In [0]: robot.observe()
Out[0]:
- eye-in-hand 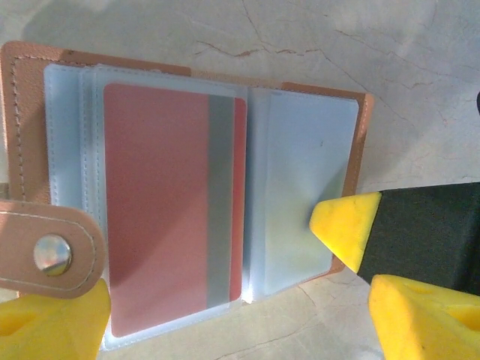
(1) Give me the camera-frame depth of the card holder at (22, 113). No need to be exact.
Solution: 86 millimeters.
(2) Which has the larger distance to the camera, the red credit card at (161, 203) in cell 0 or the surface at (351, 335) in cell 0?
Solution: The surface at (351, 335) in cell 0.
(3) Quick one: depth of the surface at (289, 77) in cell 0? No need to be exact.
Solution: 143 millimeters.
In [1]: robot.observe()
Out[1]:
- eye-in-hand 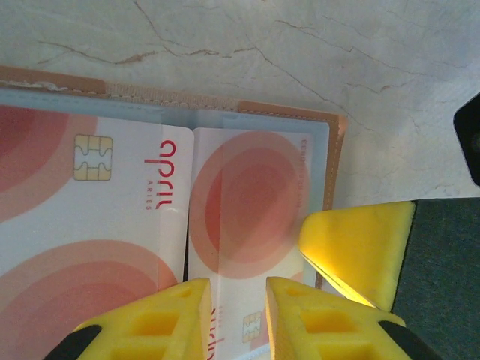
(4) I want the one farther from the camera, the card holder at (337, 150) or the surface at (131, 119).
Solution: The card holder at (337, 150).
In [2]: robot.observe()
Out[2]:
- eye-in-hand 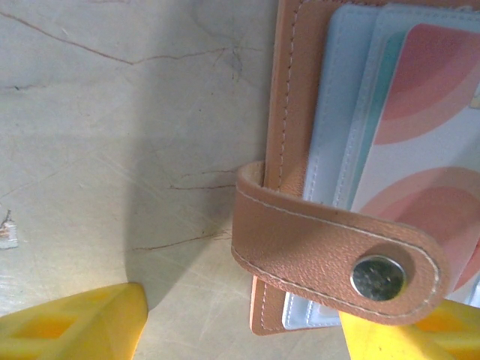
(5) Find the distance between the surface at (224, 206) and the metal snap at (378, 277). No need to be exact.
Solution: 43 millimeters.
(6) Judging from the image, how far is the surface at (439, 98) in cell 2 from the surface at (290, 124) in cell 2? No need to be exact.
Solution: 34 millimeters.
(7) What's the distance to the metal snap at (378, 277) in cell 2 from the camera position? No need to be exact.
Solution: 50 millimeters.
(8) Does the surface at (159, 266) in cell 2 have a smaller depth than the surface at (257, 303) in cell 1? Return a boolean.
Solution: True
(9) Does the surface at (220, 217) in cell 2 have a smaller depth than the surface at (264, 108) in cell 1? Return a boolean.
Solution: True
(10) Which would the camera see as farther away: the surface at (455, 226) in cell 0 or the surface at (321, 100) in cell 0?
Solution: The surface at (321, 100) in cell 0.
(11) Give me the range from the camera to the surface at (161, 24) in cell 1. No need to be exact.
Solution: 88 millimeters.
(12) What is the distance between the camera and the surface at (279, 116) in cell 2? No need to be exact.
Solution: 70 millimeters.
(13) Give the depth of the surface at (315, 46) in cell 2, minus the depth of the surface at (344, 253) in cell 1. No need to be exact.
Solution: -35 millimeters.
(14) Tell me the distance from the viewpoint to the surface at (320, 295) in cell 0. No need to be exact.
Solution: 175 millimeters.
